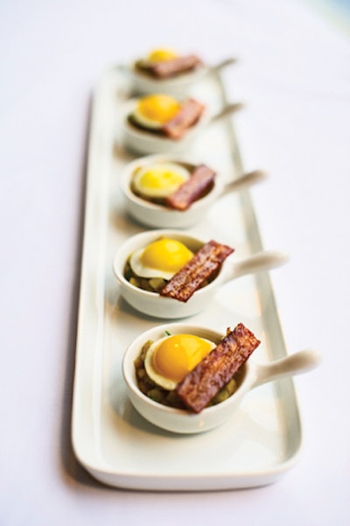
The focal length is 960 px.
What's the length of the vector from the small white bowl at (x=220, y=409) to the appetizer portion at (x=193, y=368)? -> Approximately 22mm
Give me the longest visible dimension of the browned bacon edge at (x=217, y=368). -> Approximately 44mm
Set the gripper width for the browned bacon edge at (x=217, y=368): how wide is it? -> Approximately 15mm
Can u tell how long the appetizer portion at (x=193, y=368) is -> Approximately 59mm
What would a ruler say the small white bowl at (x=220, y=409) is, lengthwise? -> Approximately 88mm
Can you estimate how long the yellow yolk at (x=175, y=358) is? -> Approximately 32mm
